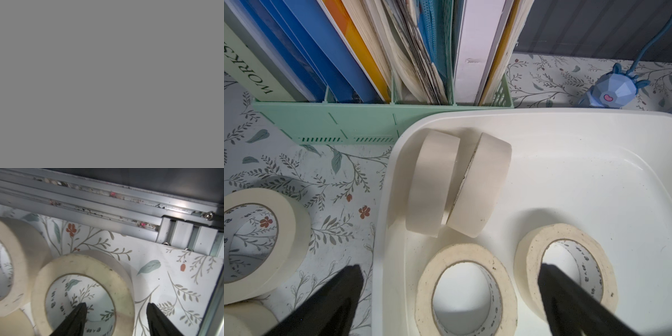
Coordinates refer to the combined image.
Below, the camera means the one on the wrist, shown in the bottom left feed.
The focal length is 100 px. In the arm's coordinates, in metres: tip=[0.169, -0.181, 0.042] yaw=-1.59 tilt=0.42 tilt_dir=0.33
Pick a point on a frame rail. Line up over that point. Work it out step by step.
Frame rail: pixel (118, 217)
Where the gripper would land: (118, 308)
Offset right in the picture ≈ -0.011 m
Offset up in the picture ≈ 0.098 m
Picture right, in the arm's axes = (cos(yaw), sin(yaw)) = (cos(-1.59), sin(-1.59)) = (-0.019, -1.000)
Picture up, in the arm's axes = (-sin(yaw), cos(yaw)) = (1.000, -0.019)
Move = offset right · picture right + offset up · picture up = -0.011 · (-0.019, -1.000) + 0.098 · (1.000, -0.019) = (0.098, 0.009) m
Goal = tip + move = (0.169, -0.181) + (0.098, 0.009) = (0.267, -0.172) m
Length of the move = √(0.098² + 0.009²) = 0.098 m
Lined up already (within 0.02 m)? 0.098 ≥ 0.02, so no
